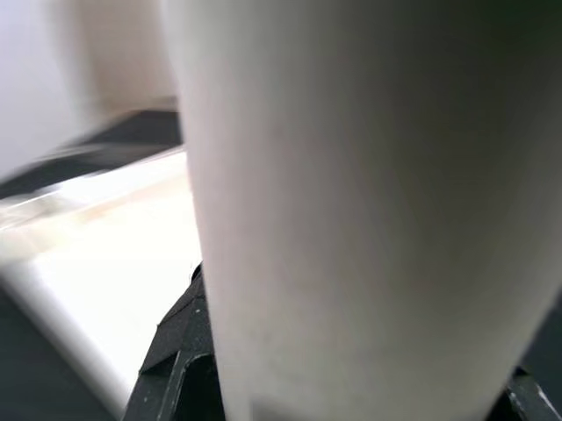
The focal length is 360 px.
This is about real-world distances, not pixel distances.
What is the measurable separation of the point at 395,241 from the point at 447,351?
0.022 m

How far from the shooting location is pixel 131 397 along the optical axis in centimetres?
5.6

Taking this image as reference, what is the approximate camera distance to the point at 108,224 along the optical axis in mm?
286

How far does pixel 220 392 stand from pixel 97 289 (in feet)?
0.689

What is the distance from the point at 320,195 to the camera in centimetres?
4.4

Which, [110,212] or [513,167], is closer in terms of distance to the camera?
[513,167]

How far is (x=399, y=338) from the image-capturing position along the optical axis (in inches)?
2.04

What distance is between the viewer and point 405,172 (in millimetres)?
41

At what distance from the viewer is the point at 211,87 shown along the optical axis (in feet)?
0.152

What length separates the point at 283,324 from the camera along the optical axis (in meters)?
0.055

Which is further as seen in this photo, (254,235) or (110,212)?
(110,212)

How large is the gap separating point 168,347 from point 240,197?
0.105ft

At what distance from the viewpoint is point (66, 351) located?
0.686ft

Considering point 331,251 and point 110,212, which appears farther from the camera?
point 110,212

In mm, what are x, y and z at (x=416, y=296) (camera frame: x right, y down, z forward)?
(18, 12, 48)

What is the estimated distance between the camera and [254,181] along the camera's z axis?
4.7 cm

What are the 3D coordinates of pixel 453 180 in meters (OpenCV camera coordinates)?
(0.020, -0.003, 0.041)

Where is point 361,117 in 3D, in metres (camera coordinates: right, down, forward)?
(0.009, -0.010, 0.040)
